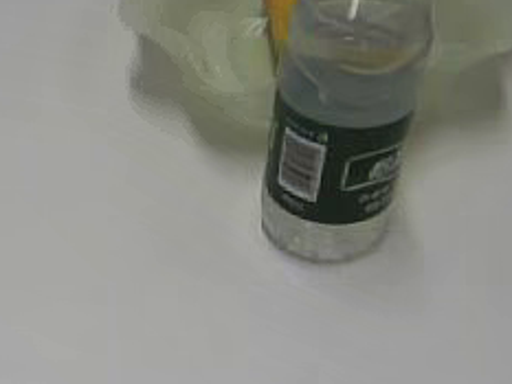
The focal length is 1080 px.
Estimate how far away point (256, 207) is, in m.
0.513
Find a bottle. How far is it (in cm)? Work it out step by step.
Location: (359, 27)
Edge pixels: (289, 42), (420, 73)
Apparent span = √((420 − 289)² + (73 − 42)²) = 135 px
Actual span ≈ 5.2 cm
Distance from the camera = focal length × actual span / apparent span = 1080 × 5.2 / 135 = 41.6 cm
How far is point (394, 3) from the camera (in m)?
0.406
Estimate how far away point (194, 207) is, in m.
0.514
